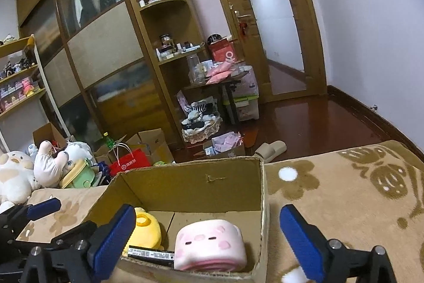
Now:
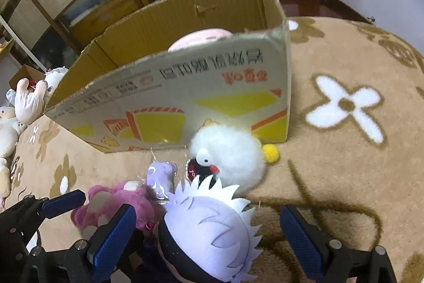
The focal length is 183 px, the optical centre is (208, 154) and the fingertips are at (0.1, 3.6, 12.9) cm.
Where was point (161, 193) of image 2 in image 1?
out of view
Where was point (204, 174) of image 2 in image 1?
out of view
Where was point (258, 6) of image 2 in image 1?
[259, 181]
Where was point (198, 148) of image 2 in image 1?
out of view
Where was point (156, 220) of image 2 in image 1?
out of view
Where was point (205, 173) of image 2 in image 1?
out of view
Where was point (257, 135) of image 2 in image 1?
out of view
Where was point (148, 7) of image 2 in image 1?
[167, 166]
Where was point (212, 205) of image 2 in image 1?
out of view
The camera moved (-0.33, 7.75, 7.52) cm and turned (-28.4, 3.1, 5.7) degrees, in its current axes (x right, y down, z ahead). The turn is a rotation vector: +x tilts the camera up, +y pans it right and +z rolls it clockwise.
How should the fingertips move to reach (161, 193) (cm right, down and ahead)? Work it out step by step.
Same point in image 1: out of view, so can't triangulate
Depth by eye ≈ 16.3 cm
Right of the camera ≈ -4.3 cm
Down from the camera ≈ 3.6 cm
From the fingertips = (right, down, depth) - fingertips = (-4.3, 3.6, 16.3) - (0.1, 3.6, 12.9) = (-4.4, 0.0, 3.4) cm
Between the fingers? no
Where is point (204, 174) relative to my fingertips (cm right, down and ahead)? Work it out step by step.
Same point in image 1: out of view, so can't triangulate
Depth by eye ≈ 13.9 cm
Right of the camera = (x - centre x) * depth / focal length = (204 - 208) * 13.9 / 183 = -0.3 cm
Down from the camera = (y - centre y) * depth / focal length = (174 - 154) * 13.9 / 183 = 1.5 cm
From the fingertips = (right, down, depth) - fingertips = (-0.3, 1.5, 13.9) - (0.1, 3.6, 12.9) = (-0.4, -2.1, 1.0) cm
Between the fingers? maybe
